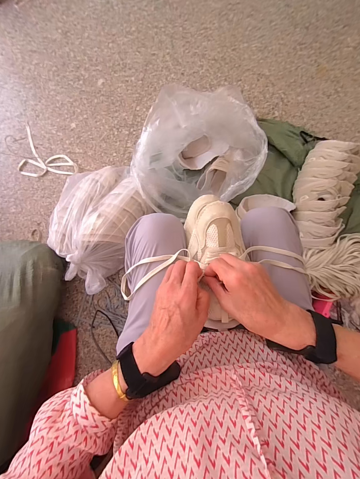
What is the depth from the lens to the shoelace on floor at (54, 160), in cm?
89.3
